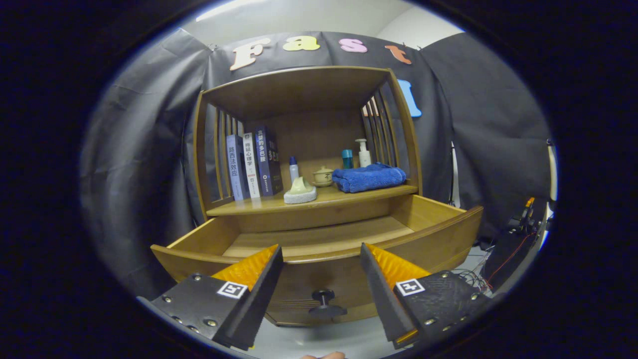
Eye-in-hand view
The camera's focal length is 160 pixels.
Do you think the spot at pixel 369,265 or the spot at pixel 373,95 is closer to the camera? spot at pixel 369,265
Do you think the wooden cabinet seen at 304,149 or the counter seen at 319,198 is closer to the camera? counter
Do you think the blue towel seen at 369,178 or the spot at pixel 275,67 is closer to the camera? blue towel seen at 369,178
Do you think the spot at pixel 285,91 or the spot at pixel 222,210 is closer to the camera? spot at pixel 222,210
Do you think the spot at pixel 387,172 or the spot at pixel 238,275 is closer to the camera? spot at pixel 238,275
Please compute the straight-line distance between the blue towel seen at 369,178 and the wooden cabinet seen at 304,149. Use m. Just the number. 0.383
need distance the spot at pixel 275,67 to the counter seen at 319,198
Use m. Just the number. 0.931
